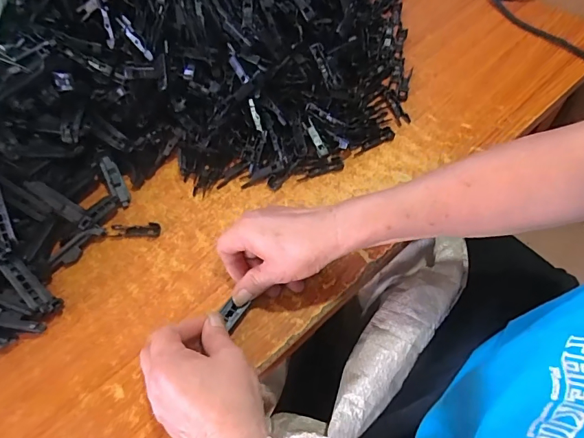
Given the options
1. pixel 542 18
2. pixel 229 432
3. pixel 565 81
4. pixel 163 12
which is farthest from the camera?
pixel 542 18

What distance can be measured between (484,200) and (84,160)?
16.11 inches

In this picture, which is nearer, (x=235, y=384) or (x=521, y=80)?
(x=235, y=384)

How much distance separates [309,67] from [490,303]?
359 mm

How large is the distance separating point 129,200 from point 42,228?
0.296 ft

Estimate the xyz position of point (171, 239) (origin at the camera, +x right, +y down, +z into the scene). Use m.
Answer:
(-0.130, 0.023, 0.445)

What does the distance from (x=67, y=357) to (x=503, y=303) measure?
48.5cm

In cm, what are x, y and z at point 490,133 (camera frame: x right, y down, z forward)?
(22.8, -9.8, 47.3)

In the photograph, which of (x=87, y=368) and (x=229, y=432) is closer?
(x=229, y=432)

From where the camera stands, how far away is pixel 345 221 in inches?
13.01

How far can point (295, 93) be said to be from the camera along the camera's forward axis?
0.48 metres

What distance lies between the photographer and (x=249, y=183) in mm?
468

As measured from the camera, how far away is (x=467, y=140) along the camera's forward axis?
18.44 inches

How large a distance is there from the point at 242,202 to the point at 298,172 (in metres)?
0.07

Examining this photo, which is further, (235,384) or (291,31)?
(291,31)

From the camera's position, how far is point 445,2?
0.60 m

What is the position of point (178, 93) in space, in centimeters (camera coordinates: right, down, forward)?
(-12.8, -14.3, 46.8)

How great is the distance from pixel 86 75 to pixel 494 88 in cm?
47.6

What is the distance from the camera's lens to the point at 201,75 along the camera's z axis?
1.535 feet

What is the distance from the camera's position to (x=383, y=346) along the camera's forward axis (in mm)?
447

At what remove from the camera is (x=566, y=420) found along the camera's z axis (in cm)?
22.3

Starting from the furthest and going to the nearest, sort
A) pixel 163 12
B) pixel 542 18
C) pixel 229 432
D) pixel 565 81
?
1. pixel 542 18
2. pixel 565 81
3. pixel 163 12
4. pixel 229 432

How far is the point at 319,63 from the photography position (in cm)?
48.0
